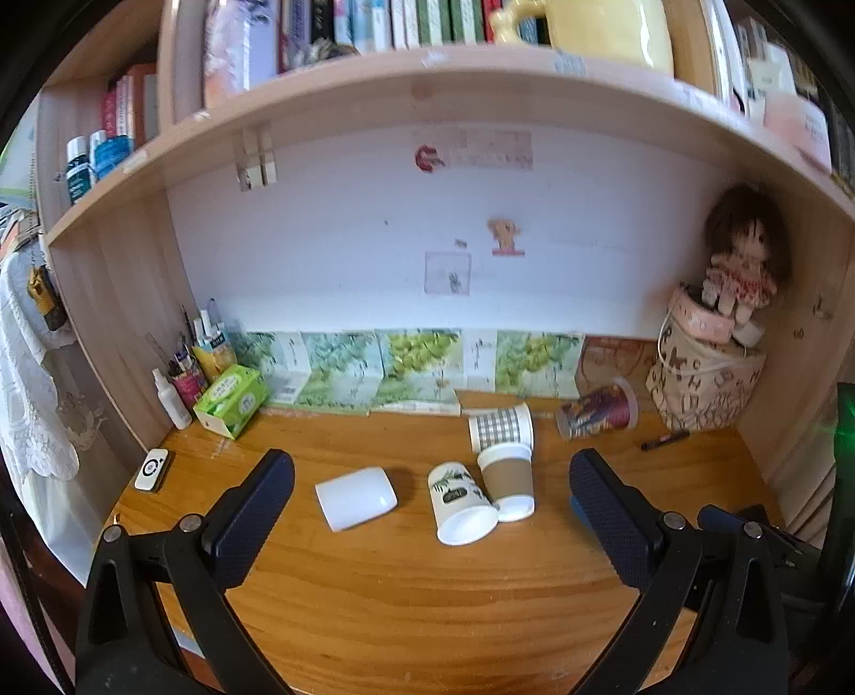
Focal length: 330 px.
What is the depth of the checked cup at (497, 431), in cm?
44.9
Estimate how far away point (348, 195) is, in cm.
44.8
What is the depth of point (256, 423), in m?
0.533
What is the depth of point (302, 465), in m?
0.459
